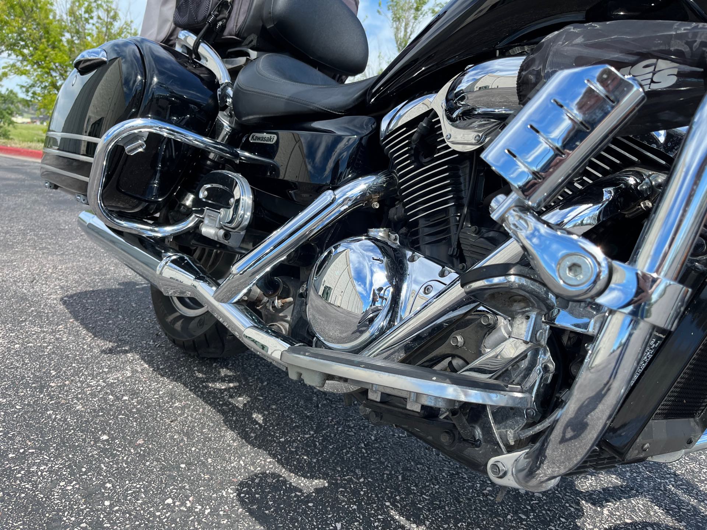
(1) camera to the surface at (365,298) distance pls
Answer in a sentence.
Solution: From the viewpoint of this photo, the surface at (365,298) is 1.54 meters away.
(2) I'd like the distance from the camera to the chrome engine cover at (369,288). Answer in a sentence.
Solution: The chrome engine cover at (369,288) sits 1.54 meters from the camera.
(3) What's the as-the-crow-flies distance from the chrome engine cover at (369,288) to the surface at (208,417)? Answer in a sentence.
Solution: A string stretched from the chrome engine cover at (369,288) to the surface at (208,417) would measure 0.77 meters.
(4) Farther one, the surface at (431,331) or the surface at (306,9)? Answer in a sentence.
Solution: Seen from the camera, of the surface at (431,331) and the surface at (306,9) the further one is the surface at (306,9).
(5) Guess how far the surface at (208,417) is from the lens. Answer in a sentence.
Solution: The photo places the surface at (208,417) at a depth of 2.08 meters.
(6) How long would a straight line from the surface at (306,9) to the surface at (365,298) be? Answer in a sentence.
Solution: From the surface at (306,9) to the surface at (365,298) it is 1.01 meters.
